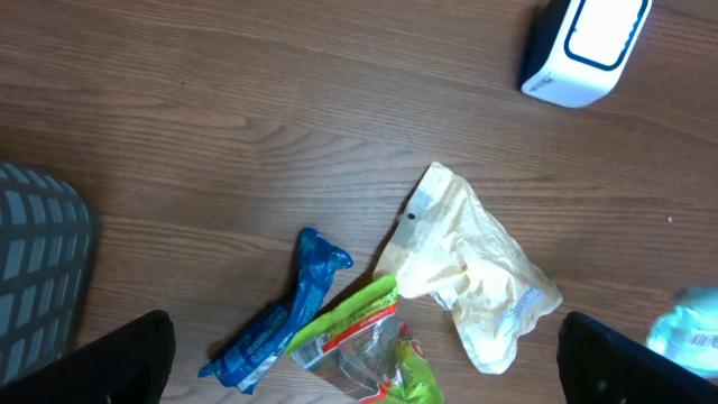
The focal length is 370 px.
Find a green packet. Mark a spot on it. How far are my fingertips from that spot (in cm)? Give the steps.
Where the fingertips would meet: at (357, 332), depth: about 9.5 cm
Green packet: at (355, 347), depth: about 34.6 cm
Ahead = object depth - fingertip depth = 34.6 - 9.5 = 25.1 cm
Right of the fingertips: about -0.5 cm
Down from the fingertips: about 10.3 cm
Distance = sqrt(ahead^2 + right^2 + down^2) = sqrt(25.1^2 + (-0.5)^2 + 10.3^2) = 27.1 cm
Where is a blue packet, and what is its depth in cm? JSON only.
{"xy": [242, 363], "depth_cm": 34.3}
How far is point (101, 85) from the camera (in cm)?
36.5
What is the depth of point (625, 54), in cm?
39.1
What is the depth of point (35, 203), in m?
0.24
